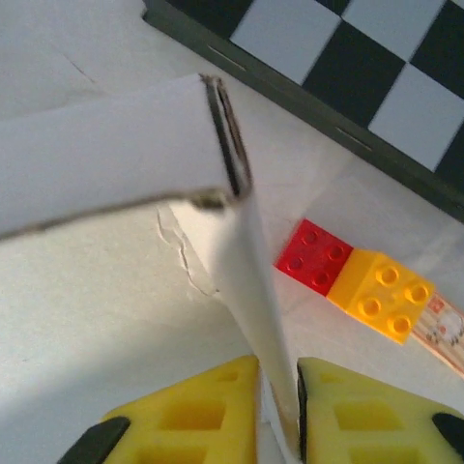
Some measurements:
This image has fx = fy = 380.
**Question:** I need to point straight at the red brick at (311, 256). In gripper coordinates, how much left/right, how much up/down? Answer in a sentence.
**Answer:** Go 0.7 in right and 1.2 in down.

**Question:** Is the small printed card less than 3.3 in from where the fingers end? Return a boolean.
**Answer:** False

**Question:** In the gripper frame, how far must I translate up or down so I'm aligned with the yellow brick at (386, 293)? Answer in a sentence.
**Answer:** It's 1.1 in down.

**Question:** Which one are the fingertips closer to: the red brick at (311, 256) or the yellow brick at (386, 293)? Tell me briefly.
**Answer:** The yellow brick.

